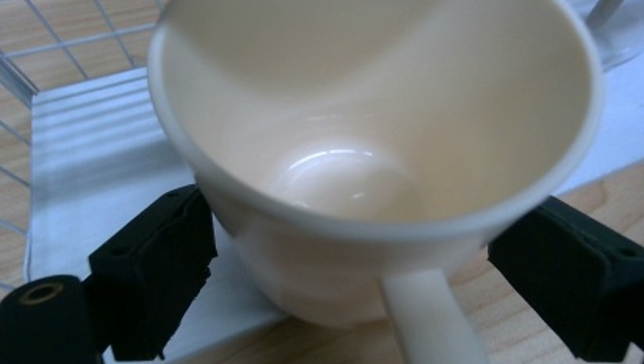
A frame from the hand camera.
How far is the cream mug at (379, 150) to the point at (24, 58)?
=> around 0.228 m
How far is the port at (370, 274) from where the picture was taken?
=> not in the image
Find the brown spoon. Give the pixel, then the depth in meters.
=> not in view
